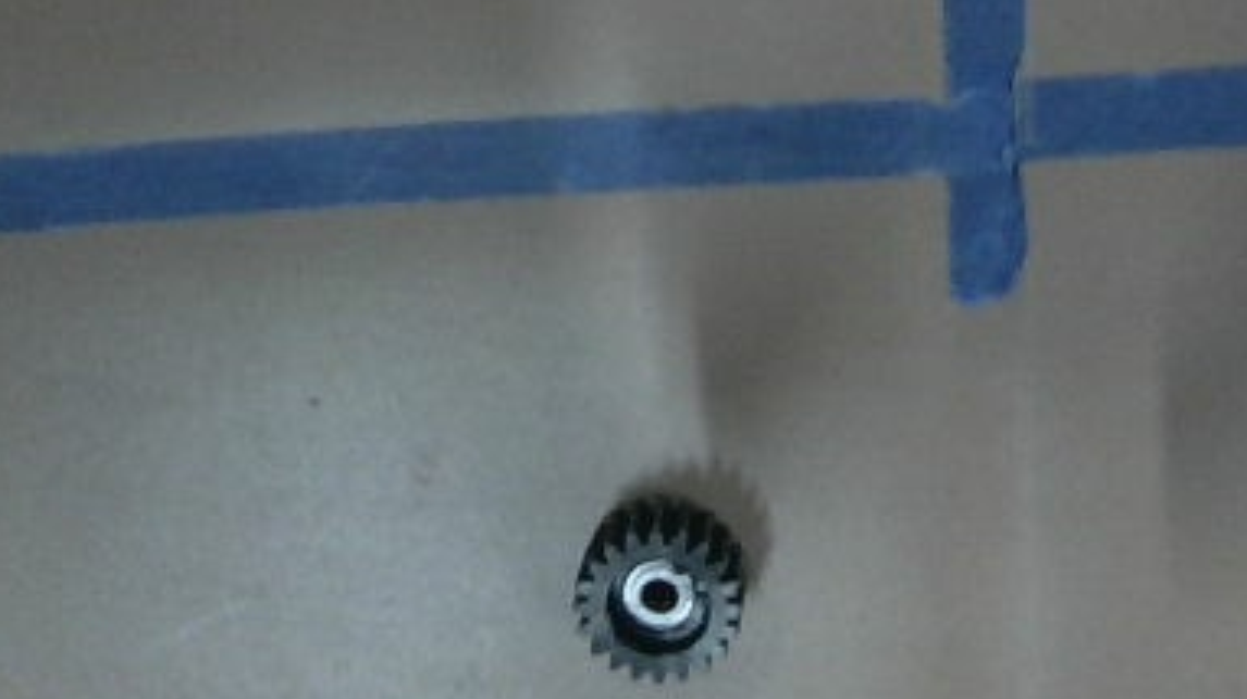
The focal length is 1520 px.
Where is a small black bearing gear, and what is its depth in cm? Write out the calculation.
Location: (664, 566)
Endpoints: (659, 494), (659, 677)
Apparent span = 677 - 494 = 183 px
Actual span ≈ 2.3 cm
Distance = focal length · actual span / apparent span = 1520 · 2.3 / 183 = 19.1 cm
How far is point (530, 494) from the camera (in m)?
0.20
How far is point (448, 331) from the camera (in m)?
0.20
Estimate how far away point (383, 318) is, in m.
0.20
